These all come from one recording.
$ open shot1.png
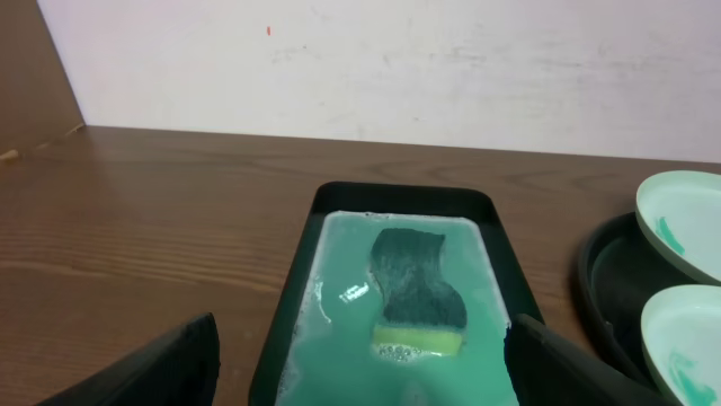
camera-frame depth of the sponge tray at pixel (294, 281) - 32 centimetres
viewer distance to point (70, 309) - 30 centimetres
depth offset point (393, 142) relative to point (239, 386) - 37 centimetres
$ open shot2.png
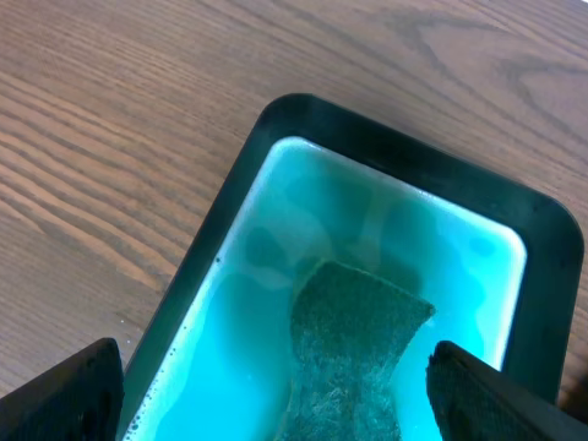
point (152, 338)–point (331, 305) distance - 9 centimetres
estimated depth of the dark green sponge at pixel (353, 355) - 19 centimetres
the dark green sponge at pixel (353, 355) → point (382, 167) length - 11 centimetres
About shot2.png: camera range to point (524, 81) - 30 centimetres
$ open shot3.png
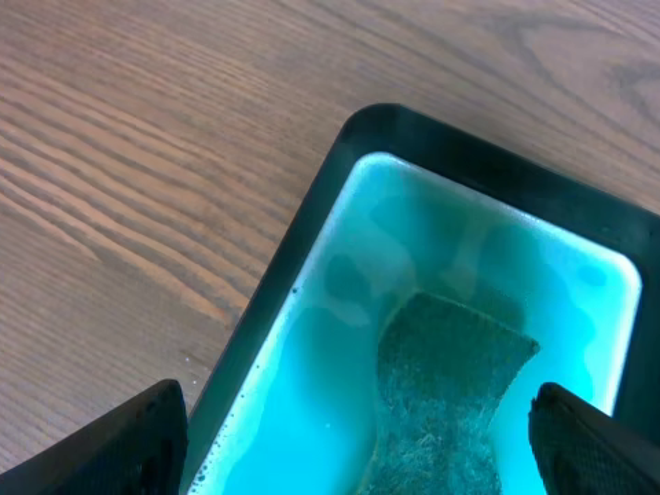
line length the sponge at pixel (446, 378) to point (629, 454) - 13 centimetres
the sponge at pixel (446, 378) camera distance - 19 centimetres
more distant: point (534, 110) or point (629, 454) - Point (534, 110)
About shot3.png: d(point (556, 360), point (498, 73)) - 18 centimetres
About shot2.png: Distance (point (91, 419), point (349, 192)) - 19 centimetres
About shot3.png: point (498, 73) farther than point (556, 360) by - 6 centimetres
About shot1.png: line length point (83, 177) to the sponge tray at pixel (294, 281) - 38 centimetres
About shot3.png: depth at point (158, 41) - 28 centimetres
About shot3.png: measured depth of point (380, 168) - 24 centimetres
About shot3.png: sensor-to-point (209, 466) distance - 20 centimetres
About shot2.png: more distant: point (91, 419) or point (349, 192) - Point (349, 192)
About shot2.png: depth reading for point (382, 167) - 25 centimetres
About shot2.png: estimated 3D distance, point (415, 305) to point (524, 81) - 20 centimetres
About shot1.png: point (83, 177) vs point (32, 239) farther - Point (83, 177)
